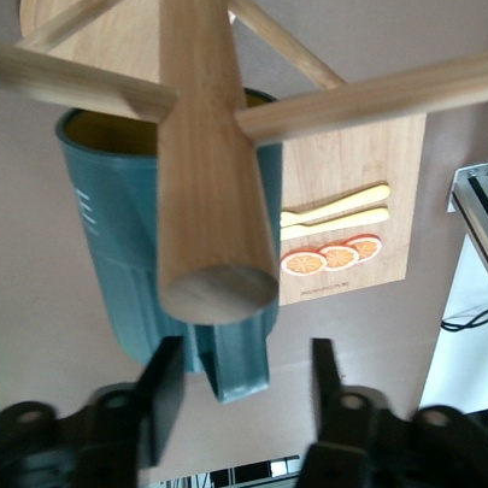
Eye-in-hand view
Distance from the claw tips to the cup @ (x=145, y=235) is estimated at 6.3 cm.
